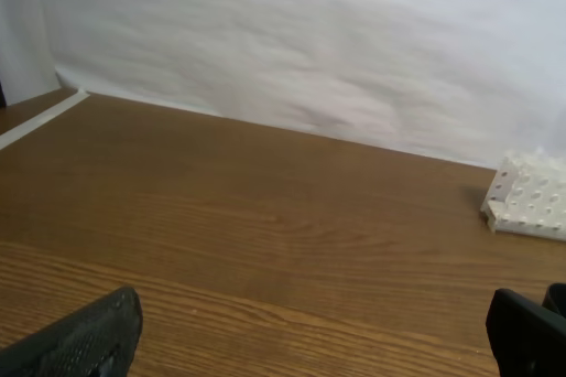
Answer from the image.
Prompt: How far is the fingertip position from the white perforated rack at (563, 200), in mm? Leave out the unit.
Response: 447

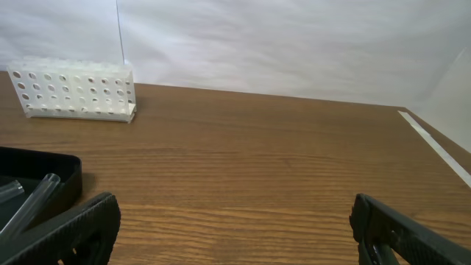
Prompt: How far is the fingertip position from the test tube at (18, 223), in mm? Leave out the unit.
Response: 280

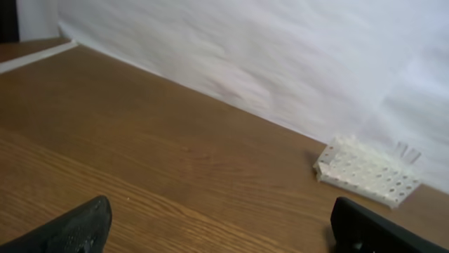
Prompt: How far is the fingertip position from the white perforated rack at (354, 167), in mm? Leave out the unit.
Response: 440

